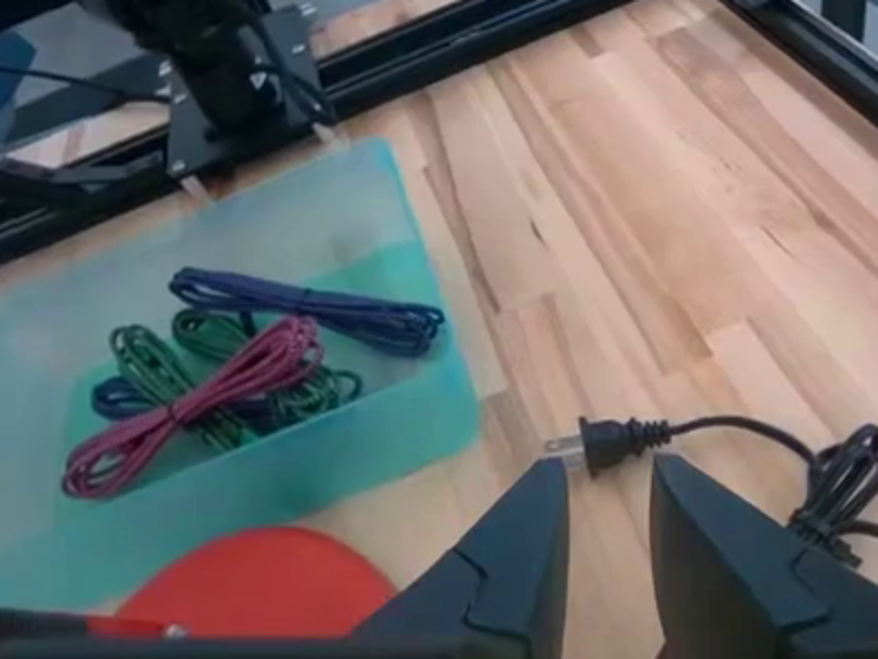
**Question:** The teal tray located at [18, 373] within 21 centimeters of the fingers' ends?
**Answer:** No

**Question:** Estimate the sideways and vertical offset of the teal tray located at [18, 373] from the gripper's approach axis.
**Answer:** Left by 12.0 inches, down by 3.5 inches.

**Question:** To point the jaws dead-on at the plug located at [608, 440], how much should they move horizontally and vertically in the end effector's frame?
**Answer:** Right by 0.7 inches, down by 3.2 inches.

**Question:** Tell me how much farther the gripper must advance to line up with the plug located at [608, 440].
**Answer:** Roughly 7.0 inches.

